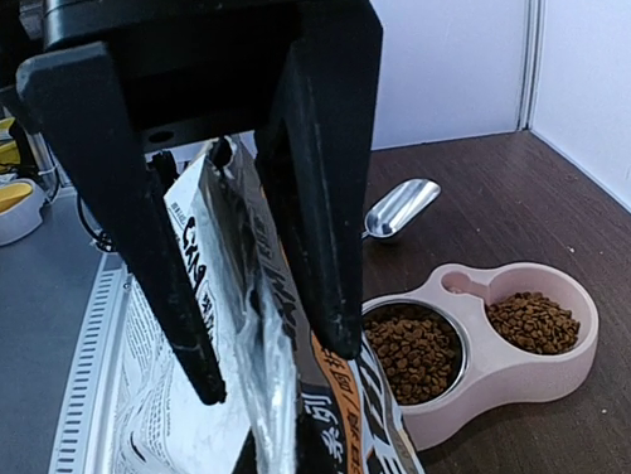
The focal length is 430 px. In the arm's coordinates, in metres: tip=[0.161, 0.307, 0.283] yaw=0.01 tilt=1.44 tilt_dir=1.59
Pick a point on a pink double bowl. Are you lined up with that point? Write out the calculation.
Pink double bowl: at (496, 375)
Going straight down, the gripper lands at: (285, 430)
Error right in the image: about 0.169 m
Error up in the image: about 0.144 m
Image right, in the arm's axes = (cos(yaw), sin(yaw)) = (cos(0.01), sin(0.01)) = (1.000, 0.010)
Image up, in the arm's axes = (-sin(yaw), cos(yaw)) = (-0.010, 1.000)
Move = error right * image right + error up * image up = 0.169 * (1.000, 0.010) + 0.144 * (-0.010, 1.000) = (0.168, 0.146) m
Goal = tip + move = (0.161, 0.307) + (0.168, 0.146) = (0.329, 0.453) m
Length of the move = sqrt(0.168^2 + 0.146^2) = 0.223 m
Lined up (within 0.02 m)? 0.223 >= 0.02, so no
